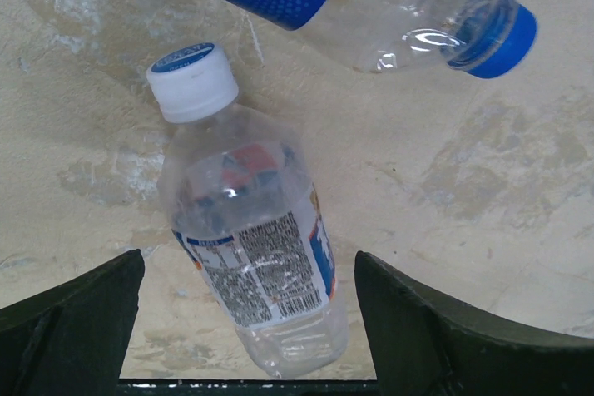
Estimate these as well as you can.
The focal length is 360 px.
**Question:** how far in front of the tool tip is the blue-labelled bottle at 408,30, along the approach
**Answer:** Roughly 7.1 centimeters.

**Question:** Checking alignment with the blue-labelled bottle at 408,30: does the arm go left or right?
**Answer:** Right.

